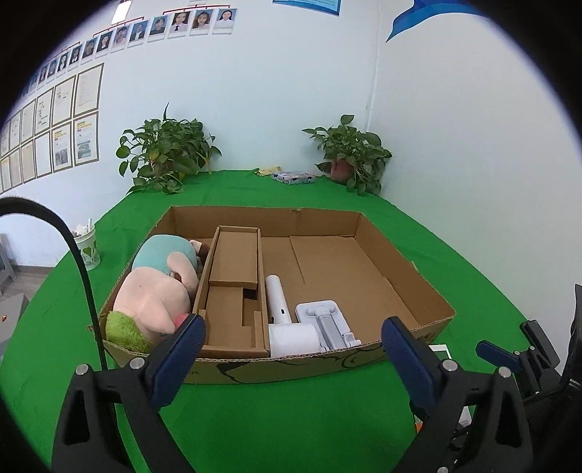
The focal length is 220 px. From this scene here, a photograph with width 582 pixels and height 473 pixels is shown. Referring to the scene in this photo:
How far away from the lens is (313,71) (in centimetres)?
87.7

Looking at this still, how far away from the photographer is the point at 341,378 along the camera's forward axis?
23.9cm

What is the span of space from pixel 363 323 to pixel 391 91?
1.116 meters

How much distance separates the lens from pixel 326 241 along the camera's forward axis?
50.9 cm

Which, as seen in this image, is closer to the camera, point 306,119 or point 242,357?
point 242,357

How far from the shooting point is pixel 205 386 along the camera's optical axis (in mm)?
204

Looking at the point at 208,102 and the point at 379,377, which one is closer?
the point at 379,377

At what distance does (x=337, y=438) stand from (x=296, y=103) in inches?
49.30

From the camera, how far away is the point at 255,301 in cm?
31.5

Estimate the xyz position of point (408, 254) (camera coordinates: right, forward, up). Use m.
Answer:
(0.314, 0.547, -0.003)

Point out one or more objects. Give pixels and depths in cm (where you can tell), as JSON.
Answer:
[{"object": "shallow cardboard box", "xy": [276, 367], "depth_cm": 19.9}, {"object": "paper cup", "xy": [87, 247]}, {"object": "white folding stand", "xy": [327, 324], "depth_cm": 28.0}, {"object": "cardboard insert", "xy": [232, 291], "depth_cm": 29.2}, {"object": "small patterned packet", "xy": [293, 178], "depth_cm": 95.5}, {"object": "white handheld fan", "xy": [287, 331], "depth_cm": 22.9}]

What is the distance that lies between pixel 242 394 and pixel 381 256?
356mm

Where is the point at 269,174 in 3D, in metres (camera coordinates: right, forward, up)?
(-0.112, 1.063, 0.390)

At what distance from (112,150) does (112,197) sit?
0.280 m

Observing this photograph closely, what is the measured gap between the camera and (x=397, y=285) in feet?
1.237

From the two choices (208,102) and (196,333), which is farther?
(208,102)

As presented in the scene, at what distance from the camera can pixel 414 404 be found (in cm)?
6.3

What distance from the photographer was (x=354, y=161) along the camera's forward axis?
0.959 metres
